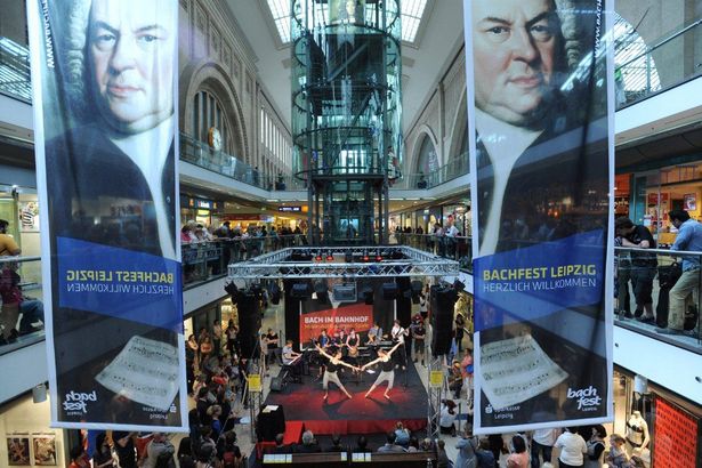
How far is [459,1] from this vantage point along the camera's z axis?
22.0 metres

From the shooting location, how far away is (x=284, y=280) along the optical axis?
497 inches

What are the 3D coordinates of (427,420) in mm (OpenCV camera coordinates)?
(1733, 4230, 9398)

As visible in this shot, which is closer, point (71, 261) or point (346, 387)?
point (71, 261)

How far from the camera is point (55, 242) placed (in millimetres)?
3861

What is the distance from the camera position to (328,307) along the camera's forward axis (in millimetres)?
12680

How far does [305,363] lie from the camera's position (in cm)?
1238

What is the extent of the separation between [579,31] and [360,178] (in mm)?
15339

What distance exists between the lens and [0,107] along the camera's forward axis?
6.59m

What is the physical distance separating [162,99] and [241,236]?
10.0 m

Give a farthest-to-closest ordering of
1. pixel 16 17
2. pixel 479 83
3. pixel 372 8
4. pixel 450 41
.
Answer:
pixel 450 41 > pixel 372 8 > pixel 16 17 > pixel 479 83

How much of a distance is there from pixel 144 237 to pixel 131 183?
53 cm

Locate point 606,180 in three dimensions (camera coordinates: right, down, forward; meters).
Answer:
(2.29, -0.48, 3.71)

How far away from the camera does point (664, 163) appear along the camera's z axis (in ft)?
33.1

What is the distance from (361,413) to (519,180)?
306 inches

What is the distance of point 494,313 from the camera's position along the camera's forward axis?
147 inches

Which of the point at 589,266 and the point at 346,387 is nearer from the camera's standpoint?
the point at 589,266

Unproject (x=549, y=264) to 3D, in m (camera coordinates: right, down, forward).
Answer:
(1.79, 0.27, 3.73)

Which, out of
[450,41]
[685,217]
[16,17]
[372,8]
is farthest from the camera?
[450,41]

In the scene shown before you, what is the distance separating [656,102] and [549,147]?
5.33m

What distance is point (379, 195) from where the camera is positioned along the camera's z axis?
778 inches

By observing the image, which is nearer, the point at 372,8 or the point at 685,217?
the point at 685,217

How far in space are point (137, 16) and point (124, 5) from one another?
16cm
